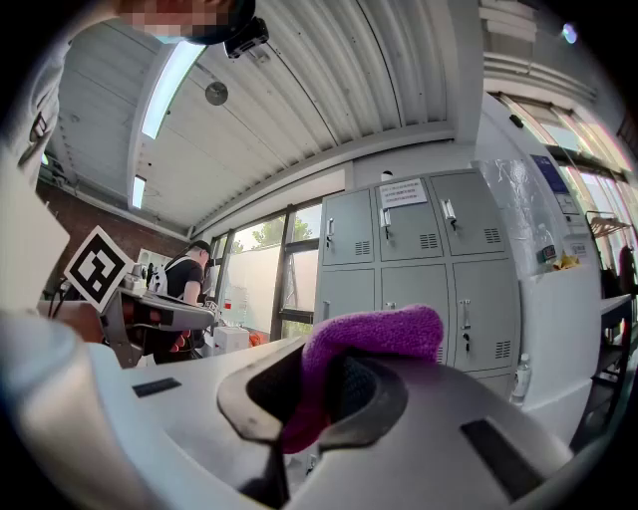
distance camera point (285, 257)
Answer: Looks like 1930 millimetres.
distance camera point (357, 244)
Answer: Looks like 708 millimetres.
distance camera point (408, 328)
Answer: Looks like 70 millimetres.
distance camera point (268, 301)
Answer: Looks like 1933 millimetres.
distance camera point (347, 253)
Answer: Looks like 721 millimetres.
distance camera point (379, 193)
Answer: Looks like 726 millimetres.
